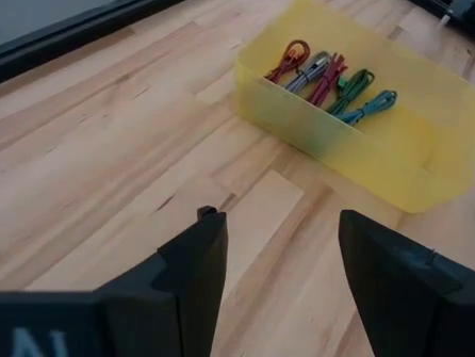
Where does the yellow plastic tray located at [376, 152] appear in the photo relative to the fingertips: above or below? Above.
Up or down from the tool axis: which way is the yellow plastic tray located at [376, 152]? Down.
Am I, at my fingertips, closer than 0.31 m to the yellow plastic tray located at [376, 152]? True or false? True.
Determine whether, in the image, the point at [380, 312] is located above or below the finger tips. Below.
